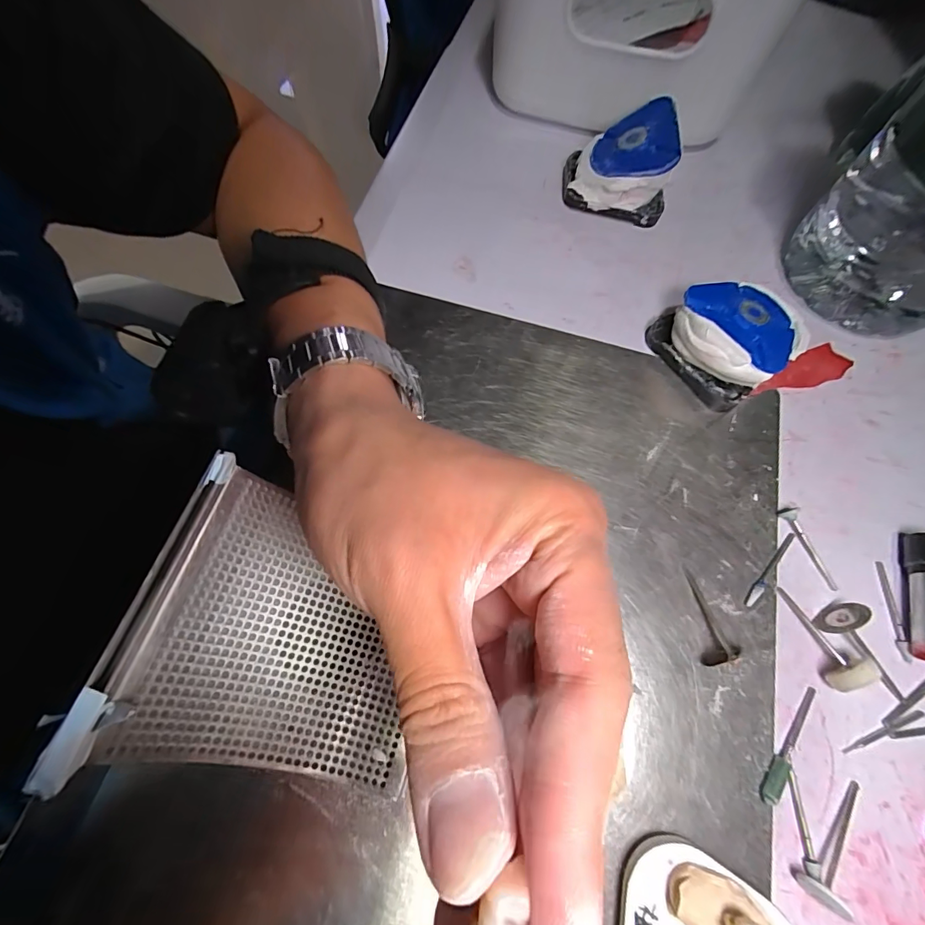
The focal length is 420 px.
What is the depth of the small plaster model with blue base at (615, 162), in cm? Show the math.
Edges: (652, 99), (651, 227)
Physical span ≈ 8.6 cm
Span in the image = √((652 − 651)² + (227 − 99)²) = 128 px
Distance = focal length × physical span ÷ span in the image = 420 × 8.6 ÷ 128 = 28.2 cm
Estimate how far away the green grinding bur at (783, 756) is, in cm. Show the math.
Edges: (813, 688), (765, 802)
Physical span ≈ 5.4 cm
Span in the image = √((813 − 765)² + (802 − 688)²) = 124 px
Distance = focal length × physical span ÷ span in the image = 420 × 5.4 ÷ 124 = 18.3 cm
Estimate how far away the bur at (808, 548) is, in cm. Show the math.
Edges: (787, 506), (832, 591)
Physical span ≈ 4.9 cm
Span in the image = √((832 − 787)² + (591 − 506)²) = 96 px
Distance = focal length × physical span ÷ span in the image = 420 × 4.9 ÷ 96 = 21.4 cm
